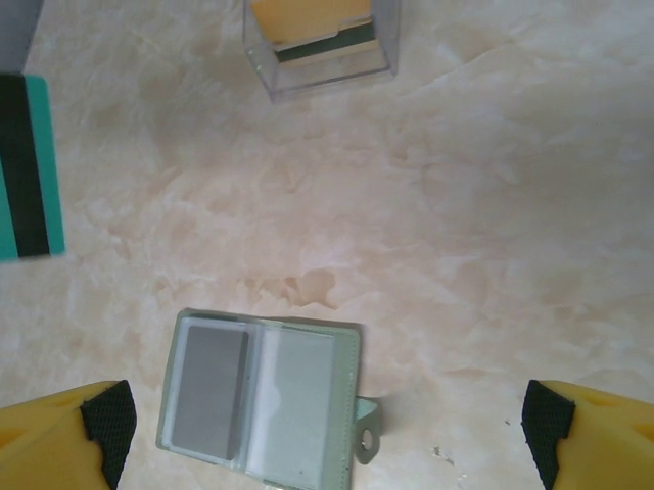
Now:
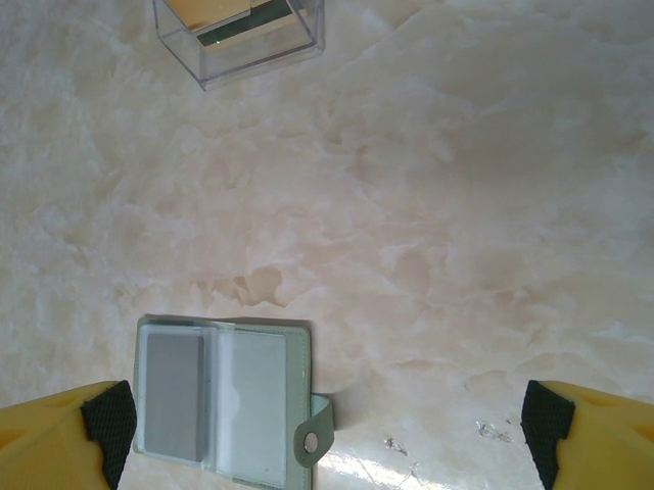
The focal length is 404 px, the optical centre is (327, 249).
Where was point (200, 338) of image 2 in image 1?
[245, 333]
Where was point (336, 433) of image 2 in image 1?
[382, 438]
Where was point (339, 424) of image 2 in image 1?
[385, 429]
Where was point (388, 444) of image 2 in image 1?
[435, 453]
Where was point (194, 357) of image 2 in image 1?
[236, 352]
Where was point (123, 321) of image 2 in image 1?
[160, 313]
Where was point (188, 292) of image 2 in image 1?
[234, 289]
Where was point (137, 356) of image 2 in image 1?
[173, 348]
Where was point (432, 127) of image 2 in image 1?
[499, 150]
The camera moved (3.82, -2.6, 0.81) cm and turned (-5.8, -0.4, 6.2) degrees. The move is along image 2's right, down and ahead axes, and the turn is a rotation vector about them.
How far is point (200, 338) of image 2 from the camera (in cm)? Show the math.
Match in image 1: (245, 333)
Lens distortion: small
Corrected for the turn = (245, 333) rotated by (5.8, 0.4, -6.2) degrees = (256, 299)
Shift in x = 256 - 200 = 56 px
Pixels from centre = 256 - 327 = -71 px
Depth = (focal length * move right - pixels from centre * move ahead) / shift = (404 * 3.82 - (-71) * 0.81) / 56 = (1543.28 - (-57.51)) / 56 = 1600.79 / 56 = 28.6 cm
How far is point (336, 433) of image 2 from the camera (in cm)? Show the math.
Match in image 1: (382, 438)
Lens distortion: small
Corrected for the turn = (382, 438) rotated by (5.8, 0.4, -6.2) degrees = (400, 384)
Shift in x = 400 - 336 = 64 px
Pixels from centre = 400 - 327 = 73 px
Depth = (focal length * move right - pixels from centre * move ahead) / shift = (404 * 3.82 - 73 * 0.81) / 64 = (1543.28 - 59.13) / 64 = 1484.15 / 64 = 23.2 cm
